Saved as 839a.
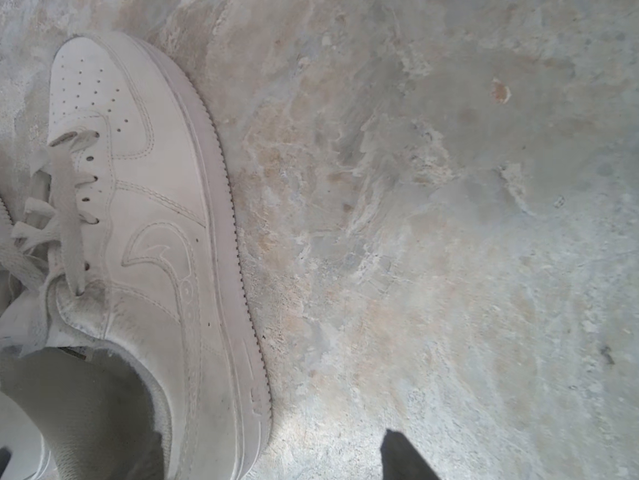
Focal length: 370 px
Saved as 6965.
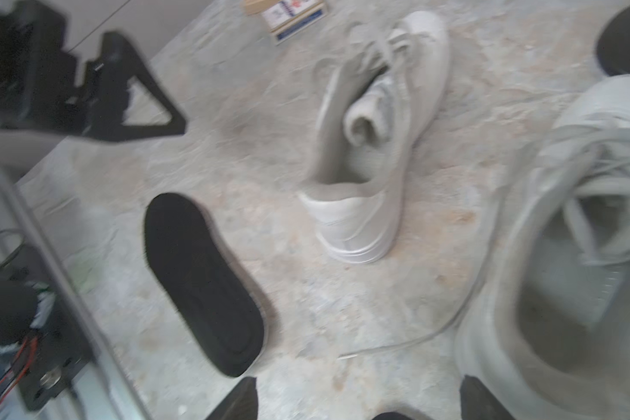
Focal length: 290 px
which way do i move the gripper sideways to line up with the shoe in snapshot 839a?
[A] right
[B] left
[B] left
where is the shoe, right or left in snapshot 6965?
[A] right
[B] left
[A] right
